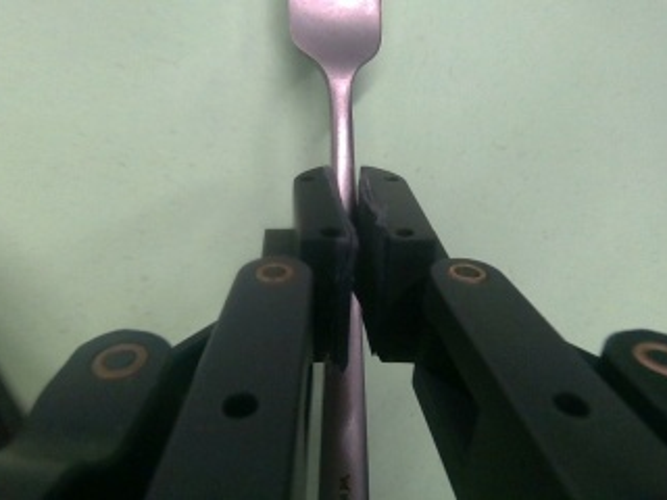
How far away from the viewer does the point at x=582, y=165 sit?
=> Roughly 5.8 in.
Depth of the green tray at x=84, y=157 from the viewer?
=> Roughly 4.3 in.
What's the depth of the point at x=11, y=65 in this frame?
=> Roughly 4.2 in.
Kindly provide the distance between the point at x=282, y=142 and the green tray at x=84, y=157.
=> Roughly 2.0 in.
